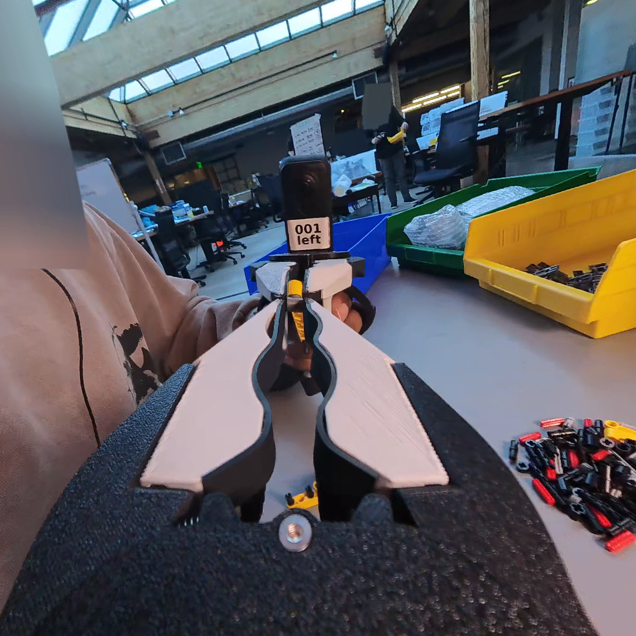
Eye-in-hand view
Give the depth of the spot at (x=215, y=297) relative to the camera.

337.1 centimeters.

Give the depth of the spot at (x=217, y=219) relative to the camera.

465.6 centimeters.

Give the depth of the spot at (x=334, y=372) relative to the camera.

9.2 centimeters.

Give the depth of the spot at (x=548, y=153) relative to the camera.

474.9 centimeters.

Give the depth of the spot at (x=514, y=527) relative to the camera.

5.7 centimeters.

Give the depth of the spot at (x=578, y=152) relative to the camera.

514.3 centimeters.

